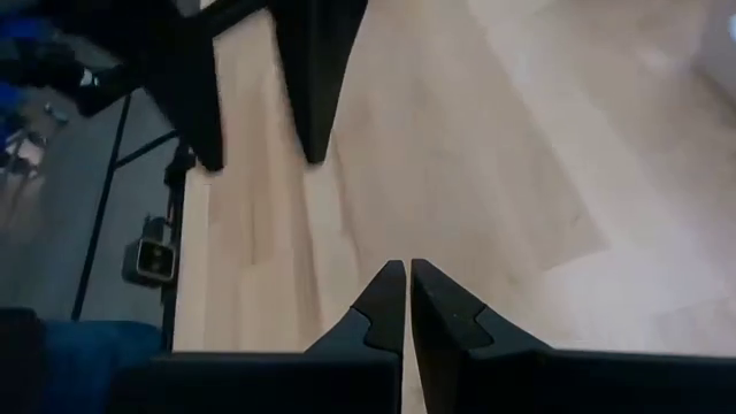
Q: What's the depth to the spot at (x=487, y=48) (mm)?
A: 383 mm
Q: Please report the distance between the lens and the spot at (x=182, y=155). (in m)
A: 0.532 m
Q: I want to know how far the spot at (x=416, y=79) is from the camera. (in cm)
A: 40.6 cm
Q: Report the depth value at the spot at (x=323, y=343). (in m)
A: 0.060 m
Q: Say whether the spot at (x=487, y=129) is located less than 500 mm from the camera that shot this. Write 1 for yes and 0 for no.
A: 1
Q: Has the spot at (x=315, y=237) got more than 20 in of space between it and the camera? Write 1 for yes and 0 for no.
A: 0
